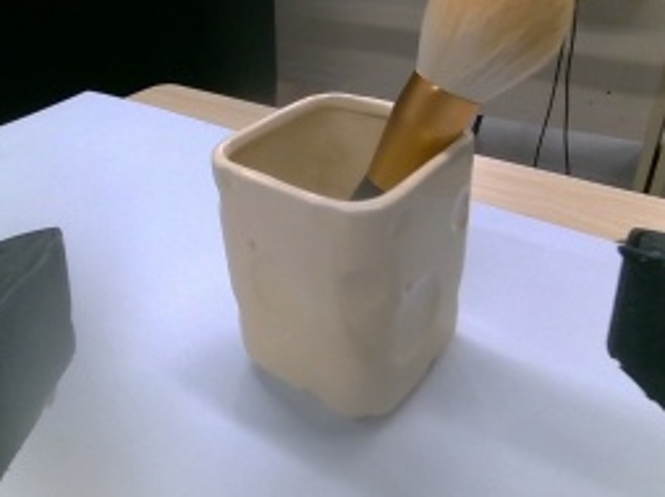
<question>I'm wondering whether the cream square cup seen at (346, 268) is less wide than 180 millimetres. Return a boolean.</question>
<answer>true</answer>
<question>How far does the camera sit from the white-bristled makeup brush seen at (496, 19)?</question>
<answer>174 millimetres</answer>
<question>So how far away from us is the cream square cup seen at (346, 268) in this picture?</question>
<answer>188 millimetres</answer>
